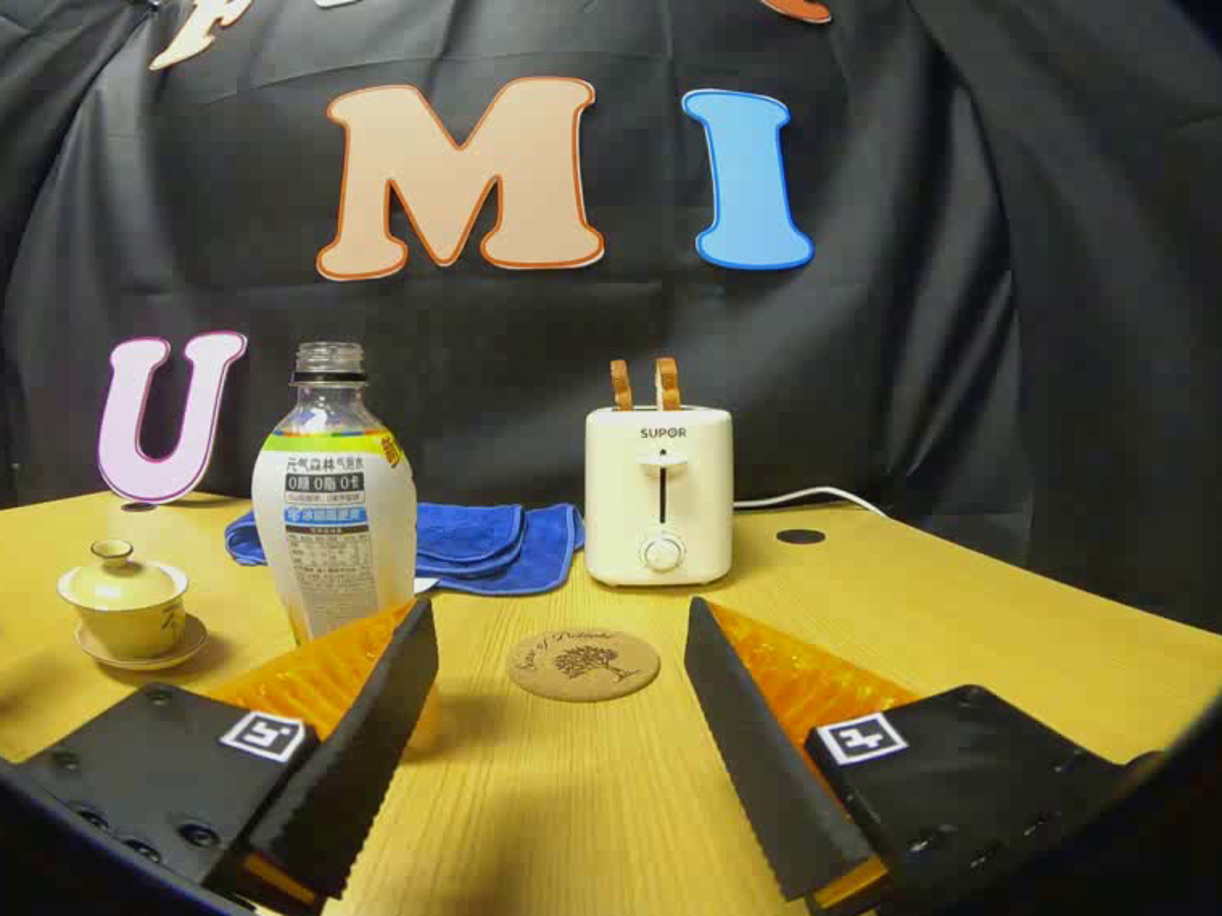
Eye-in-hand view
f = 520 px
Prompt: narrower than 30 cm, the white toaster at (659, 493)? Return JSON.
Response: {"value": true}

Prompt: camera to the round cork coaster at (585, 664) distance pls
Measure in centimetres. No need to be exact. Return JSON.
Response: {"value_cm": 28}

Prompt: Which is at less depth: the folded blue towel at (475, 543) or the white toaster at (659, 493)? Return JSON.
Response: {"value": "white toaster"}

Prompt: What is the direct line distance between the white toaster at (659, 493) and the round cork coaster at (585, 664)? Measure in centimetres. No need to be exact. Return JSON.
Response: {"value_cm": 17}

